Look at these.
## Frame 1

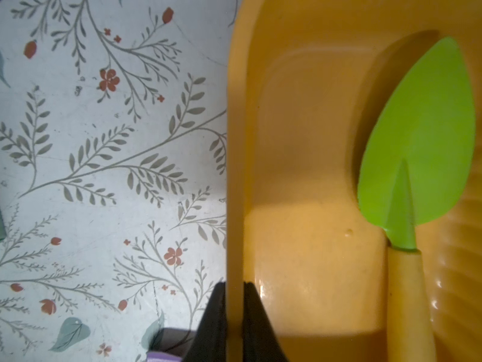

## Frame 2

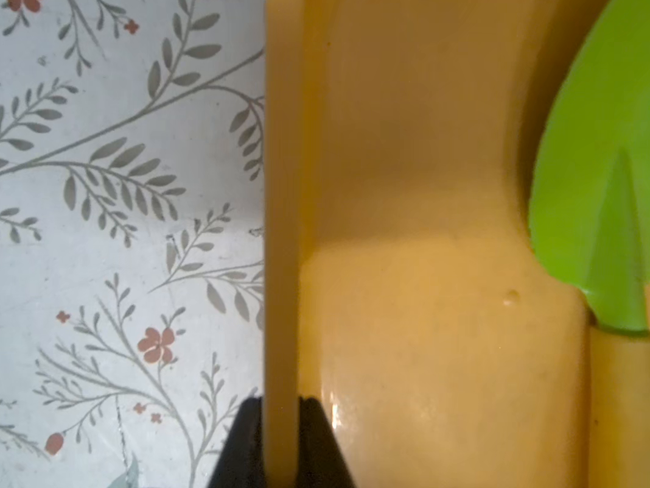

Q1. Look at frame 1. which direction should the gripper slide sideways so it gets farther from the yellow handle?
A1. Left.

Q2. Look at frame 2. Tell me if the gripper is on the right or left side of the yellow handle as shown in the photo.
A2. Left.

